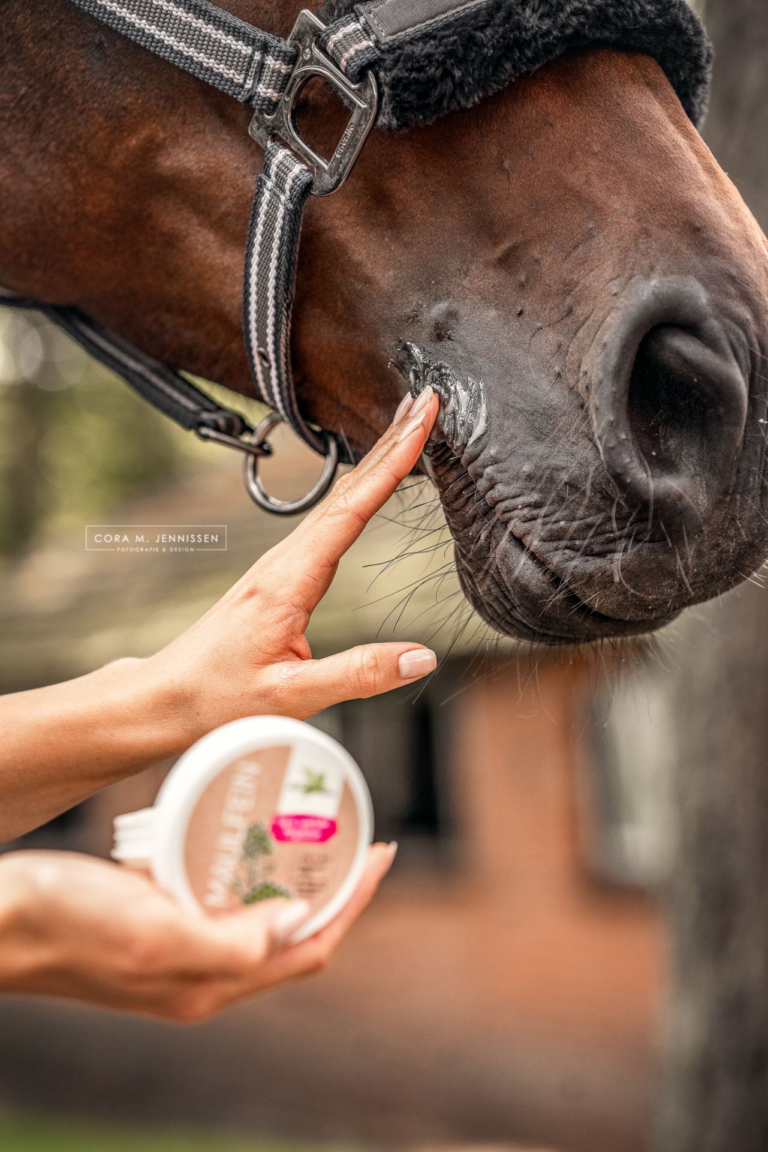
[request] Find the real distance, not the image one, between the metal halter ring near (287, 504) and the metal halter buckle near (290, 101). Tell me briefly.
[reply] My estimate is 0.178 m.
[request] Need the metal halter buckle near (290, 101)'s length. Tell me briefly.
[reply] 0.077 m, roughly.
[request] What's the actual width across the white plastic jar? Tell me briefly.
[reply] Around 0.089 m, I'd say.
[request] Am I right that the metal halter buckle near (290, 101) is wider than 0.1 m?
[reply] No
